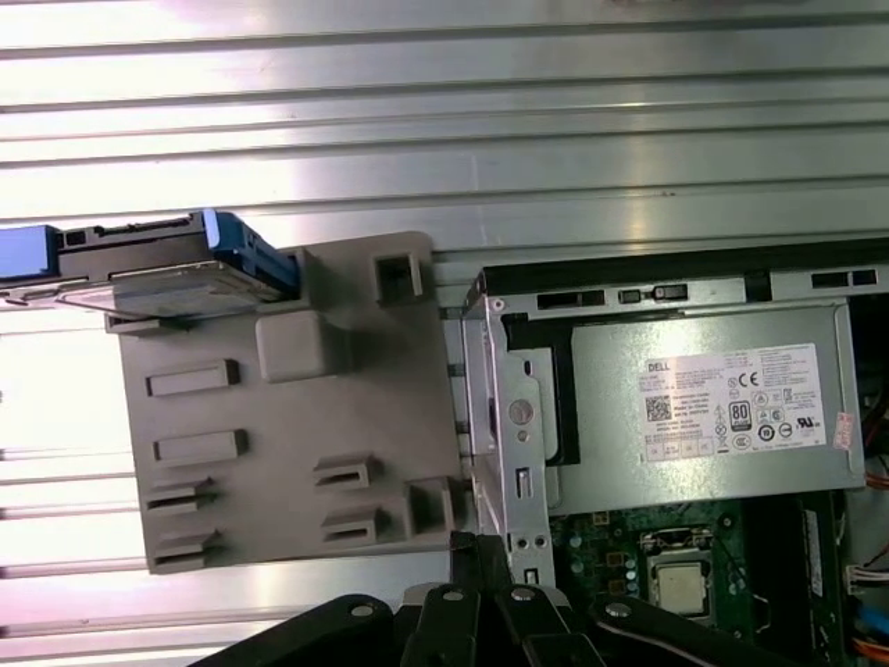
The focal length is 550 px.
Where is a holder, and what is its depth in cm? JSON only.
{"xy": [293, 418], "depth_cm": 37.0}
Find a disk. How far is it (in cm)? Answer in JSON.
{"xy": [168, 271], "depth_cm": 23.1}
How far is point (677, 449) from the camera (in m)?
0.22
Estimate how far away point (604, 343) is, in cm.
22.4
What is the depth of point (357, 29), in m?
0.39
